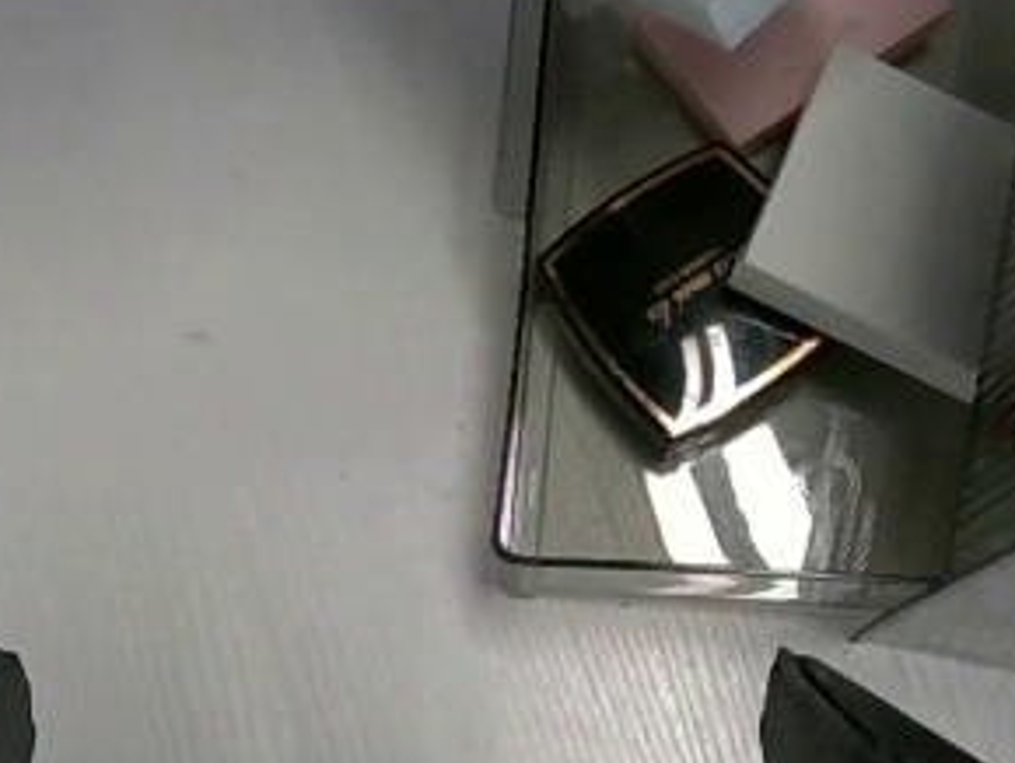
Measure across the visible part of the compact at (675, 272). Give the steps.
Real span ≈ 6.7 cm
Opposite edges: (626, 189), (752, 403)
Apparent span = √((752 − 626)² + (403 − 189)²) = 248 px
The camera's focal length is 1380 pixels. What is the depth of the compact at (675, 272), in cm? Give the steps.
Depth = focal length × real span ÷ apparent span = 1380 × 6.7 ÷ 248 = 37.3 cm
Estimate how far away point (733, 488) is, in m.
0.37
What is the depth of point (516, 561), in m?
0.36
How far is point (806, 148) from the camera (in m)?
0.35
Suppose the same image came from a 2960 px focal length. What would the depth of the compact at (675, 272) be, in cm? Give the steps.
Depth = focal length × real span ÷ apparent span = 2960 × 6.7 ÷ 248 = 80.0 cm
